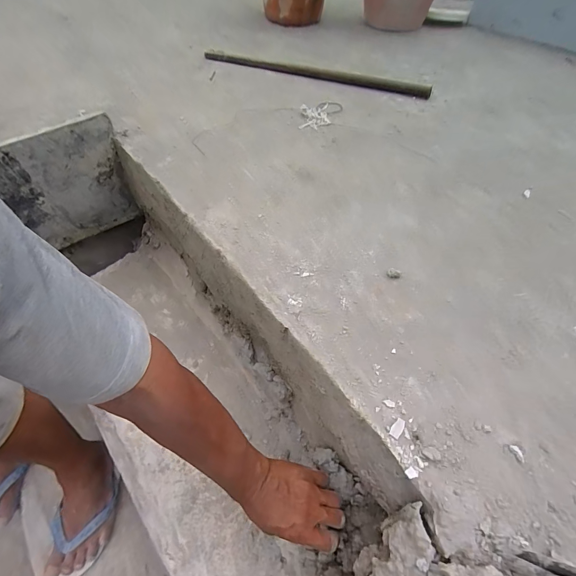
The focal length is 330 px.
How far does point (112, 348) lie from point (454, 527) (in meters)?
0.316

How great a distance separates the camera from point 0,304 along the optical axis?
186mm

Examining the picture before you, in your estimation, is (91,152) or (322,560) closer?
(322,560)

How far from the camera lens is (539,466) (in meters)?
0.306

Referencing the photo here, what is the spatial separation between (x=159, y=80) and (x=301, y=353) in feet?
2.821

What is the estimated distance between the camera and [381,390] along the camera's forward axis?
0.345 meters

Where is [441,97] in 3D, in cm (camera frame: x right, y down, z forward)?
(36.1, -44.9, 76.6)

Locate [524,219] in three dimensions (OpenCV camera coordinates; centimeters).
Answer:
(38.2, -11.1, 52.6)

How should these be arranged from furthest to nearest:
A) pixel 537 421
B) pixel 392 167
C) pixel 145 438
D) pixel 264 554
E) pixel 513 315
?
pixel 392 167 → pixel 145 438 → pixel 264 554 → pixel 513 315 → pixel 537 421

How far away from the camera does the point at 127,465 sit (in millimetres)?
531

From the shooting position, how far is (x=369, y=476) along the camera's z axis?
14.43 inches

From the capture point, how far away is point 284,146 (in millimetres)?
642

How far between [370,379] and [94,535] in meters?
0.630

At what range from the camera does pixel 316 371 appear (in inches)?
14.50

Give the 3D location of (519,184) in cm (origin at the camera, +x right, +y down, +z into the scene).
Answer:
(41.1, -18.3, 57.7)

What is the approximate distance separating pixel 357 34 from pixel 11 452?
1344mm

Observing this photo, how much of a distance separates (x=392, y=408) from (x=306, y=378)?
0.105m

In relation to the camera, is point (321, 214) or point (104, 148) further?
point (104, 148)

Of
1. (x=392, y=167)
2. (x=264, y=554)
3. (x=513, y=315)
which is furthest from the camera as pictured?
(x=392, y=167)

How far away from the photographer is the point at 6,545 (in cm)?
81.4

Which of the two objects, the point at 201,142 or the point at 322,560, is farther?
the point at 201,142

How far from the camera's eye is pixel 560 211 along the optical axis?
21.15 inches

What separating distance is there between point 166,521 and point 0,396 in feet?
0.972
